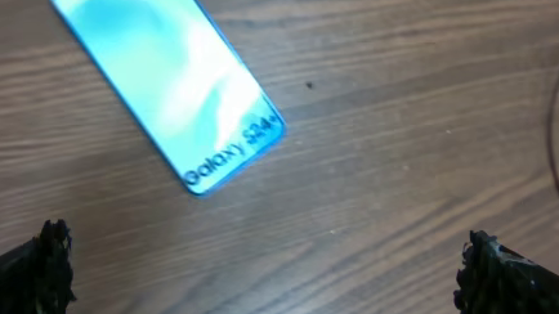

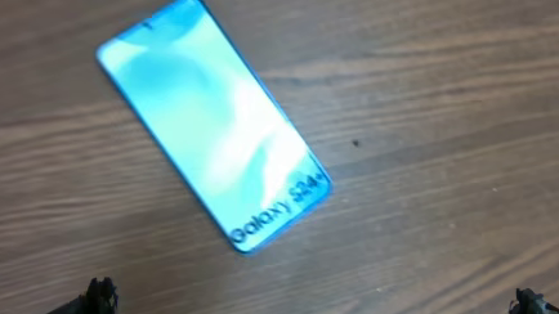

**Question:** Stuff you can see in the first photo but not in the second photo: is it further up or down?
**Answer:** down

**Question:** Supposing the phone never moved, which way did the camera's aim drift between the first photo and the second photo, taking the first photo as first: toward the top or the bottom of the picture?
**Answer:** the top

